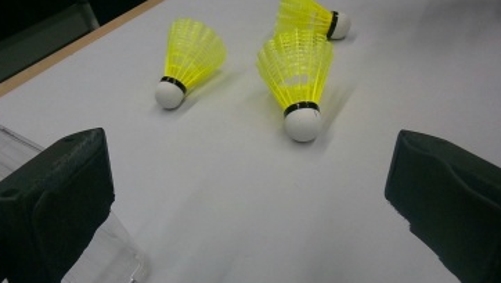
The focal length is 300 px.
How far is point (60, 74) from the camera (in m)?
0.392
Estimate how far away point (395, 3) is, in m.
0.376
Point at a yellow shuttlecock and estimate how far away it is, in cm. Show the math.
Position in the image: (197, 52)
Edges: (185, 95), (201, 23)
Apparent span = sqrt((201 - 185)^2 + (95 - 23)^2) = 74 px
Physical span: about 6.9 cm
Distance from the camera = focal length * physical span / apparent span = 300 * 6.9 / 74 = 28.0 cm
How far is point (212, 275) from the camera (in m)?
0.167
